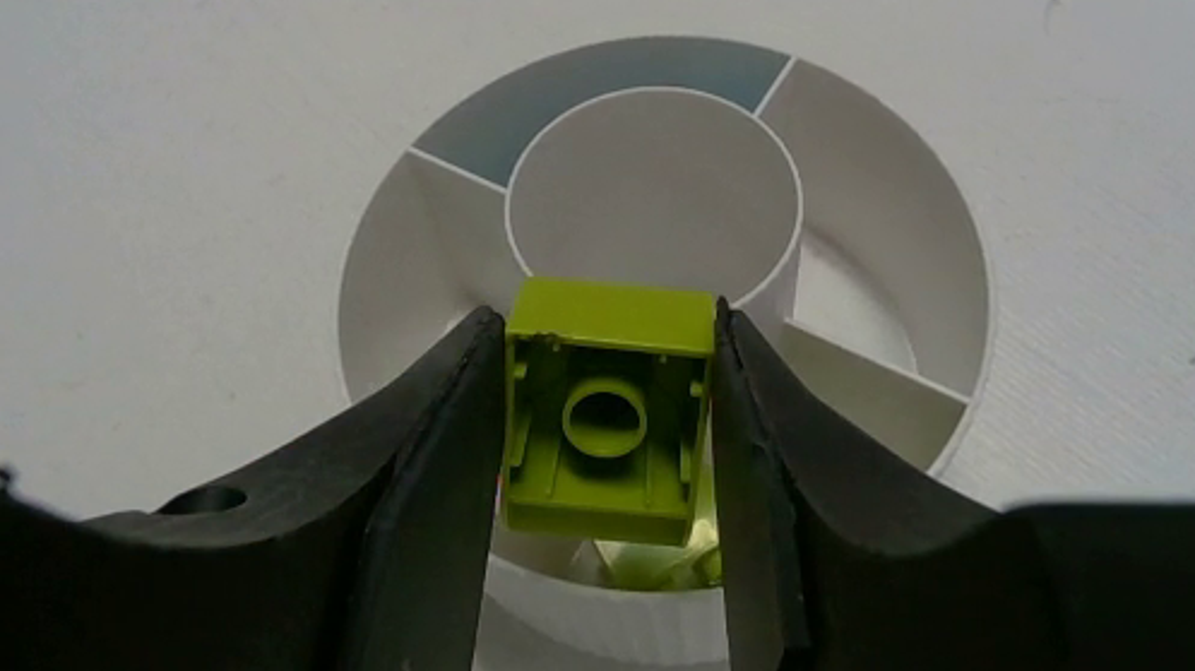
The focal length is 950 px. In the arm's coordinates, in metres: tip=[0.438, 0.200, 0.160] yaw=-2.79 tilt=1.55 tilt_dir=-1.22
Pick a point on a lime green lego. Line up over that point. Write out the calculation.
Lime green lego: at (604, 359)
Going straight down, the gripper lands at: (610, 332)
Error right in the image ~ 0.000 m
Error up in the image ~ -0.005 m
Image right, in the arm's axes = (cos(yaw), sin(yaw)) = (cos(-2.79), sin(-2.79)) = (-0.939, -0.344)
Image up, in the arm's axes = (-sin(yaw), cos(yaw)) = (0.344, -0.939)
Move = error right * image right + error up * image up = 0.000 * (-0.939, -0.344) + (-0.005) * (0.344, -0.939) = (-0.002, 0.005) m
Goal = tip + move = (0.438, 0.200) + (-0.002, 0.005) = (0.436, 0.205) m
Length of the move = sqrt((-0.002)**2 + 0.005**2) = 0.005 m
Lined up already (within 0.02 m)? 0.005 < 0.02, so yes
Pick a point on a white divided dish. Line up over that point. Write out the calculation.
White divided dish: at (700, 164)
Going straight down, the gripper lands at: (610, 332)
Error right in the image ~ 0.016 m
Error up in the image ~ 0.068 m
Image right, in the arm's axes = (cos(yaw), sin(yaw)) = (cos(-2.79), sin(-2.79)) = (-0.939, -0.344)
Image up, in the arm's axes = (-sin(yaw), cos(yaw)) = (0.344, -0.939)
Move = error right * image right + error up * image up = 0.016 * (-0.939, -0.344) + 0.068 * (0.344, -0.939) = (0.008, -0.069) m
Goal = tip + move = (0.438, 0.200) + (0.008, -0.069) = (0.446, 0.131) m
Length of the move = sqrt(0.008**2 + (-0.069)**2) = 0.069 m
Lined up already (within 0.02 m)? 0.069 >= 0.02, so no
